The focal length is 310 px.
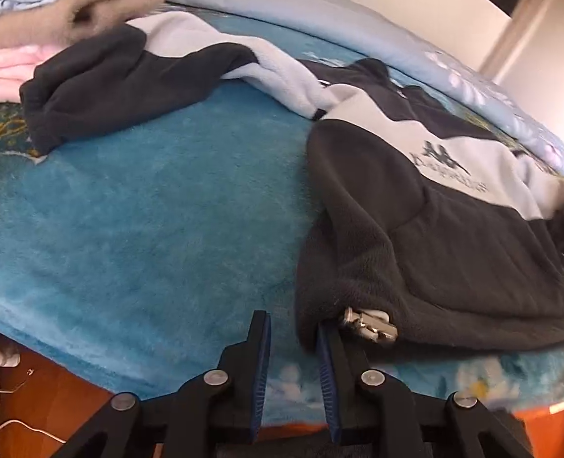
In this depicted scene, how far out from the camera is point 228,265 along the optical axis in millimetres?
172

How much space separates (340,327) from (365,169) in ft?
0.52

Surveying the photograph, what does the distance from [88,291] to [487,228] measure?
0.34 meters

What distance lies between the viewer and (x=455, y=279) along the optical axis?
7.80 inches

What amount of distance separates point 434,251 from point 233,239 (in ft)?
0.49

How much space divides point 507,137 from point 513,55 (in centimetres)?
322.2

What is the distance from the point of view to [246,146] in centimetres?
24.2

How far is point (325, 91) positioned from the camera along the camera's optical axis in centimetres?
30.8

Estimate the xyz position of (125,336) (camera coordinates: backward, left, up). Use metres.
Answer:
(-0.128, 0.078, -0.053)

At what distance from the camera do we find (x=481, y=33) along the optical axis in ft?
4.59

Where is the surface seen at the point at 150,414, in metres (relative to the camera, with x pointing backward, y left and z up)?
(-0.064, 0.035, -0.049)

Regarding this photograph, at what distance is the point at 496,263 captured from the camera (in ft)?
0.74

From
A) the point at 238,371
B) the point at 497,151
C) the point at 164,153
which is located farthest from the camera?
the point at 497,151

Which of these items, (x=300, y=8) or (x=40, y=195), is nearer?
(x=40, y=195)

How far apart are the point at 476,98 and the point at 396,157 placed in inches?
25.47

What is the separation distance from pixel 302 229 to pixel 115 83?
0.20 meters

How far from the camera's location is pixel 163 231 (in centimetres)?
17.1

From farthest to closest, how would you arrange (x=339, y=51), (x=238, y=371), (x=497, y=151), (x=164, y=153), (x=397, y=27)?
(x=397, y=27) > (x=339, y=51) > (x=497, y=151) > (x=164, y=153) > (x=238, y=371)

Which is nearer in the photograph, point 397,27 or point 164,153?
point 164,153

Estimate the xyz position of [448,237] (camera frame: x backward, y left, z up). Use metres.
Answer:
(-0.224, -0.138, -0.007)

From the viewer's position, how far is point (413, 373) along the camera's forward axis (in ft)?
0.52

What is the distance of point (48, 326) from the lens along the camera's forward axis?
0.12 metres
